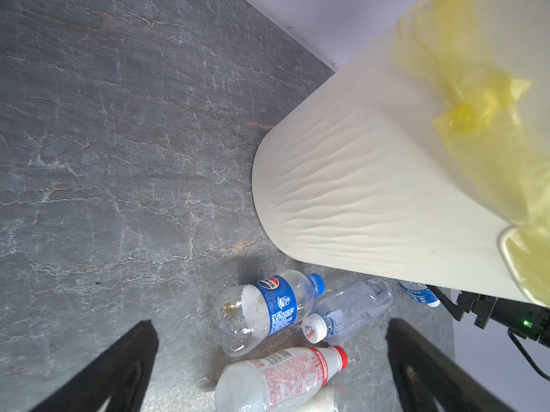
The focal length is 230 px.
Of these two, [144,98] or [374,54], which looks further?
[144,98]

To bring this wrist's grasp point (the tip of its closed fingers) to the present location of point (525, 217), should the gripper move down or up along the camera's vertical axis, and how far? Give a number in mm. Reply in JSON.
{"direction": "up", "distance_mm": 45}

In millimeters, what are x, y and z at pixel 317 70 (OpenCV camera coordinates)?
(81, -246, 451)

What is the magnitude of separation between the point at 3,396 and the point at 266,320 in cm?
21.6

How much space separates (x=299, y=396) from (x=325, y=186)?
8.94 inches

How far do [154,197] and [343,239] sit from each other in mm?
204

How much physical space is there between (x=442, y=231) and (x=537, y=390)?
0.72m

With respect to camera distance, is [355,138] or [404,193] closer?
[404,193]

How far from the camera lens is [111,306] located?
0.22m

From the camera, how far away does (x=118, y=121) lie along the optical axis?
9.46 inches

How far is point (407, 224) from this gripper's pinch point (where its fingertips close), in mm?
124

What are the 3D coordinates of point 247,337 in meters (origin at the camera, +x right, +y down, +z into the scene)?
(-0.028, 0.124, 0.234)

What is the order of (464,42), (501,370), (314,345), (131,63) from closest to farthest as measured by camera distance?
1. (464,42)
2. (131,63)
3. (314,345)
4. (501,370)

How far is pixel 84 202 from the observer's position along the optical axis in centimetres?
21.5

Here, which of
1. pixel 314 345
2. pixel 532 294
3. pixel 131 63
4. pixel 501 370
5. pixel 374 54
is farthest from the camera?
pixel 501 370

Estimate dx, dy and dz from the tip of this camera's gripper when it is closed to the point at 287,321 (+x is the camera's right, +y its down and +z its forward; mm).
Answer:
(19, 76, 177)

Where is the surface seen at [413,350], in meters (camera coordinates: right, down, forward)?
(0.046, 0.045, 0.080)

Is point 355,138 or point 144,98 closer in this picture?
point 355,138

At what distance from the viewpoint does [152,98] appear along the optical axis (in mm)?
263

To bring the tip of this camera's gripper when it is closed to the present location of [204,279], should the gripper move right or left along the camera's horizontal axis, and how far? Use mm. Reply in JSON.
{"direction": "left", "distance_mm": 80}

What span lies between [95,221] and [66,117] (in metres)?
0.10

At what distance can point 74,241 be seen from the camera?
0.21m

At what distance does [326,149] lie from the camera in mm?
204

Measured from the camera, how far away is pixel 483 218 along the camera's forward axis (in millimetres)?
128

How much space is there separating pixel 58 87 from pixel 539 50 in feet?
1.12

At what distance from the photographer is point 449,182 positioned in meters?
0.13

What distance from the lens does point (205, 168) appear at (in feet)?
0.95
